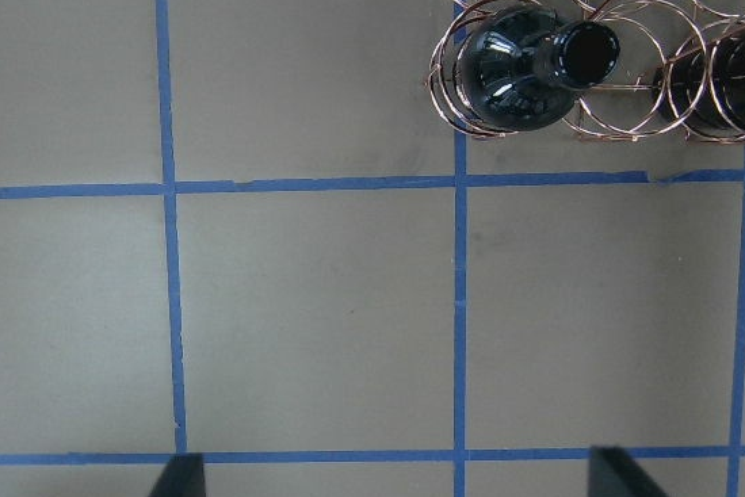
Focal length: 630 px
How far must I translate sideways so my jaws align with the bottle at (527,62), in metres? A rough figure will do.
Right 0.08 meters
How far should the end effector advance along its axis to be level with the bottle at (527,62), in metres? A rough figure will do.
Roughly 0.18 meters
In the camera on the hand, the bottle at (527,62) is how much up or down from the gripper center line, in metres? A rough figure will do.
Up 0.13 meters
